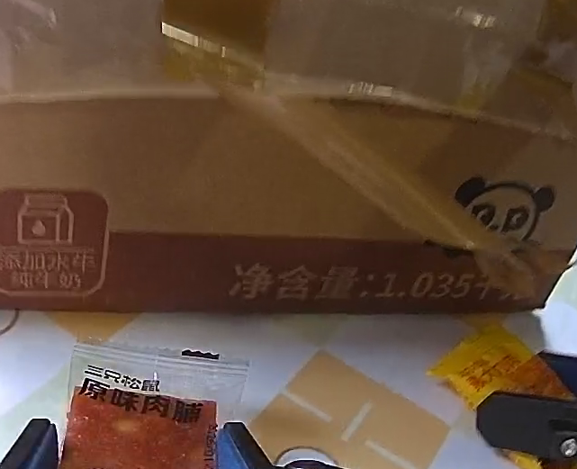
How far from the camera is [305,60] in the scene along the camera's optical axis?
17.9cm

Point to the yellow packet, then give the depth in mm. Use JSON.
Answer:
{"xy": [493, 371], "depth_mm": 236}

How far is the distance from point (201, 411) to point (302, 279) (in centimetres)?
8.9

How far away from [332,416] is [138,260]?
0.081m

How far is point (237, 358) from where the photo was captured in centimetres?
22.5

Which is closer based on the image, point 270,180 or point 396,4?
point 396,4

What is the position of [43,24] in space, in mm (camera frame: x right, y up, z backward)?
(-58, 52, -152)

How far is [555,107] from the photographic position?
0.214 metres

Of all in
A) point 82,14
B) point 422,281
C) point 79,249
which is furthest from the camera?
point 422,281

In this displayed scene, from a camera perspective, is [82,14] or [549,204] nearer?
[82,14]

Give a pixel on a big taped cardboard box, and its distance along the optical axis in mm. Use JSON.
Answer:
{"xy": [190, 31], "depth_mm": 164}

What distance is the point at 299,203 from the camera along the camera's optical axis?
0.212 metres

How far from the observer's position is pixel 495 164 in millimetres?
224

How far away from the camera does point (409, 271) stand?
24.7 centimetres

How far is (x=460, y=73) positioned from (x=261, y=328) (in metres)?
0.111

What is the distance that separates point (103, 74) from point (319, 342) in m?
0.125

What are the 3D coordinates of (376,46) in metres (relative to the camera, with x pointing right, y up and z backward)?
(0.026, 0.052, -0.181)

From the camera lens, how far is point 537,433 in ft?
0.657

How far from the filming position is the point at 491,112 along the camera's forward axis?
207 millimetres
